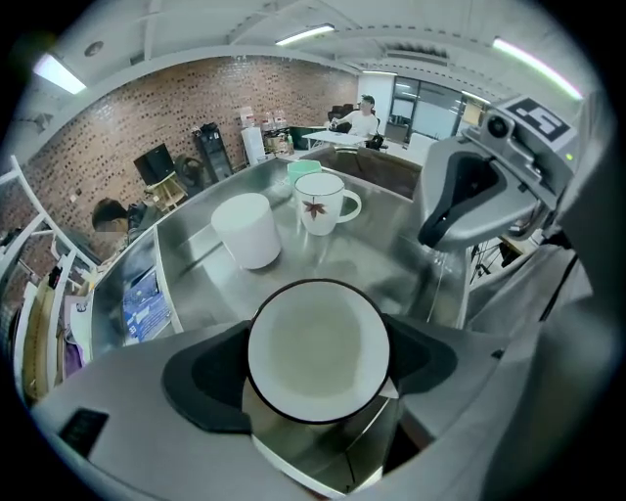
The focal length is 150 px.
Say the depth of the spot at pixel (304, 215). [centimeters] 24.1 centimeters
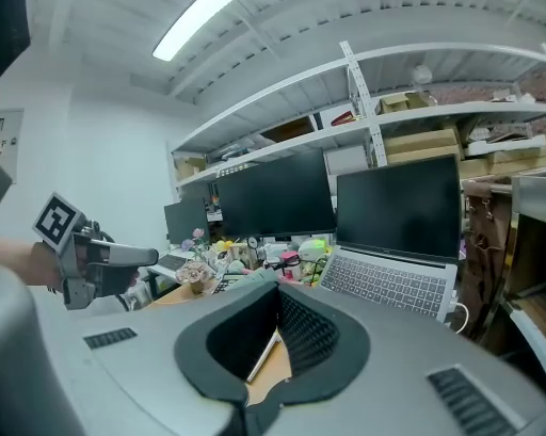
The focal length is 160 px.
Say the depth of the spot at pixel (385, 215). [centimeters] 37.3 centimeters
